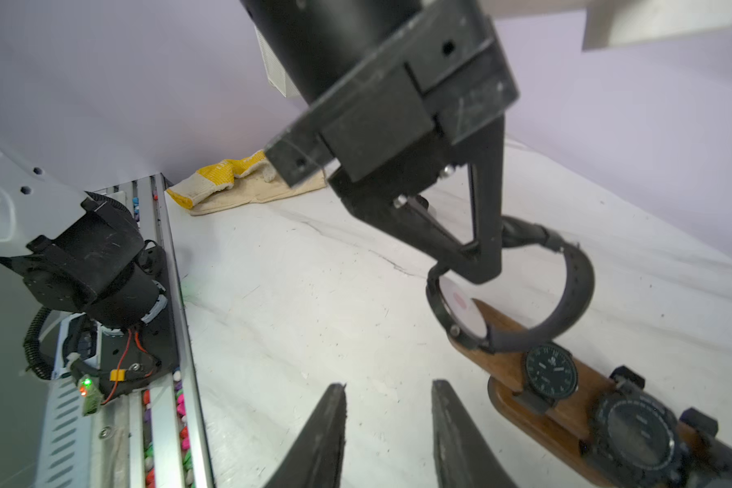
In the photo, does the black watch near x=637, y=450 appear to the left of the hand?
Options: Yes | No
No
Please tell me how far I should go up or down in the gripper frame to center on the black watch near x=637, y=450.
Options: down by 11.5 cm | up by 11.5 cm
down by 11.5 cm
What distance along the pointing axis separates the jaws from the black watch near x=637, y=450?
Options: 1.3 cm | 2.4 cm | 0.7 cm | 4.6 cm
4.6 cm
